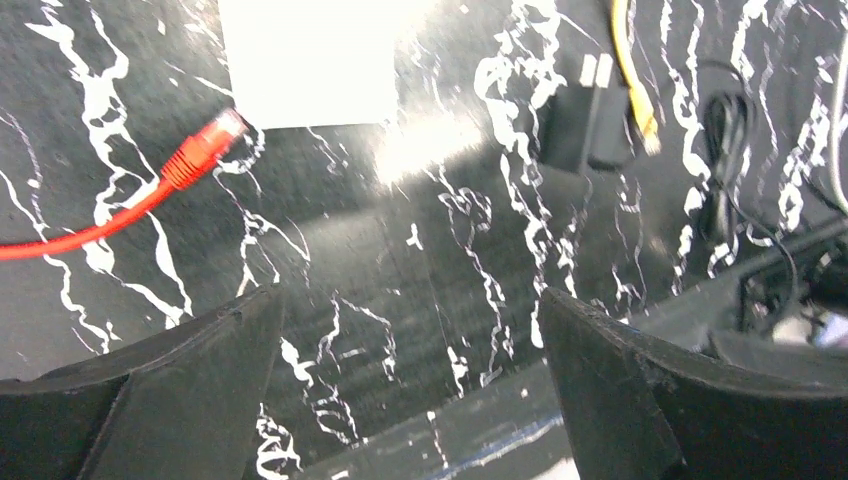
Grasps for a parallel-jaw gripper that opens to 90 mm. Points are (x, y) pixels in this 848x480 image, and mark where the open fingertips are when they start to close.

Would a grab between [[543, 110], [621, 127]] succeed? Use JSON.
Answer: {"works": true}

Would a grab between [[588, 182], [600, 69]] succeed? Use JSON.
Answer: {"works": true}

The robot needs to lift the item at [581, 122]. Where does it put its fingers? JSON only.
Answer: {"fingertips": [[581, 184], [612, 69]]}

